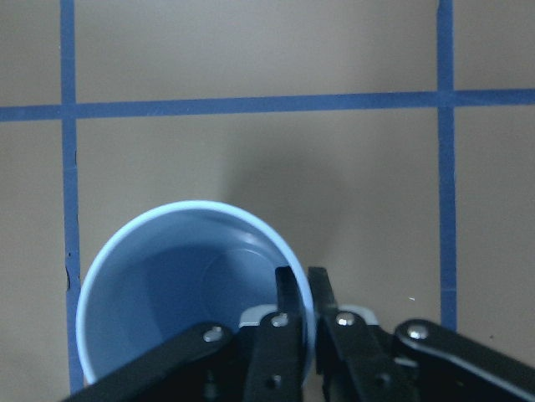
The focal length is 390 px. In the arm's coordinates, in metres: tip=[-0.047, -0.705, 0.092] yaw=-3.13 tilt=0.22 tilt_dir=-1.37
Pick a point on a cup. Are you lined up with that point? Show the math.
Cup: at (190, 263)
Where the gripper would land: (302, 294)
Error right in the picture: about -0.059 m
Error up in the picture: about 0.007 m
Picture right, in the arm's axes = (cos(yaw), sin(yaw)) = (cos(-3.13), sin(-3.13)) = (-1.000, -0.012)
Picture up, in the arm's axes = (-sin(yaw), cos(yaw)) = (0.012, -1.000)
Move = error right * picture right + error up * picture up = -0.059 * (-1.000, -0.012) + 0.007 * (0.012, -1.000) = (0.059, -0.006) m
New position = tip + move = (-0.047, -0.705) + (0.059, -0.006) = (0.012, -0.711) m
Distance to move = sqrt(0.059^2 + (-0.006)^2) = 0.059 m
Lined up (within 0.02 m)? 0.059 >= 0.02, so no
